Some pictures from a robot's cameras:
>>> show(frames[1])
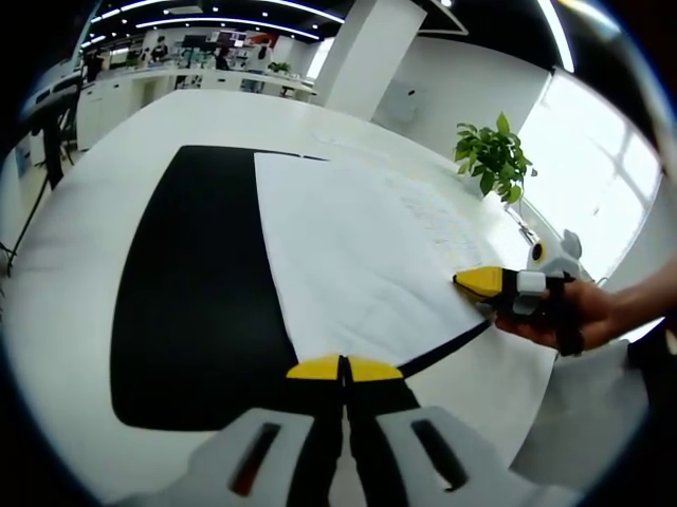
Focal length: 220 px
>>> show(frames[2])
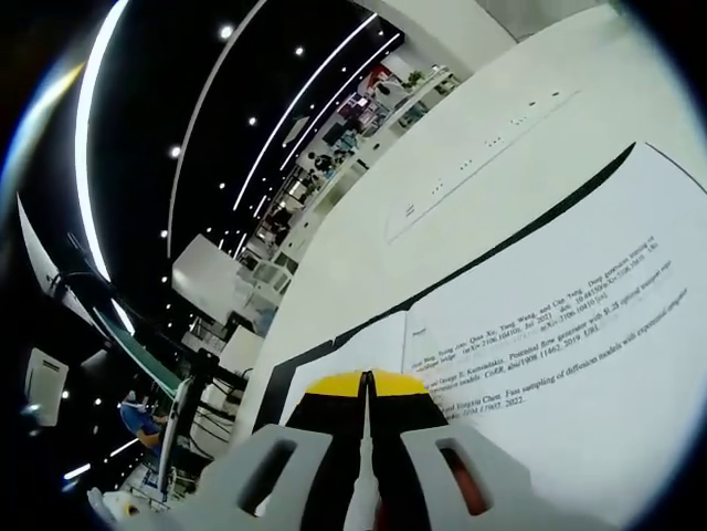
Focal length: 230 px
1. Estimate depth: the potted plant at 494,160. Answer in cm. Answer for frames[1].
About 66.7 cm from the camera.
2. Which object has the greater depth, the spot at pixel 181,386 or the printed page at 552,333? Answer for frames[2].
The spot at pixel 181,386, by depth.
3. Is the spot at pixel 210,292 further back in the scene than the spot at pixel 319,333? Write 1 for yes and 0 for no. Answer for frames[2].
1
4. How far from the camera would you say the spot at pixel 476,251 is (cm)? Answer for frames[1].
30.4 cm from the camera.
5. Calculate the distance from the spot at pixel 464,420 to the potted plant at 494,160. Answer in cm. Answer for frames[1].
Estimated: 89.9 cm.
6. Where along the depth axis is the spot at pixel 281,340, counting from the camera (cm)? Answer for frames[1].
12.1 cm or so.
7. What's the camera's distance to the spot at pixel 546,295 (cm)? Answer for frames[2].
Approximately 8.1 cm.
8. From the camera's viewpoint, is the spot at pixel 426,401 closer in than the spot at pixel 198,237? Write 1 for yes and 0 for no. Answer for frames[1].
1
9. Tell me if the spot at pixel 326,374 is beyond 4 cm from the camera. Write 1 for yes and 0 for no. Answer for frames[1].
1
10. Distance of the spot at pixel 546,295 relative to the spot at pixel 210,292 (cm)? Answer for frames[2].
It's about 459.6 cm.
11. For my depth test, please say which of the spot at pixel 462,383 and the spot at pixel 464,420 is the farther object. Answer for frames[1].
the spot at pixel 462,383
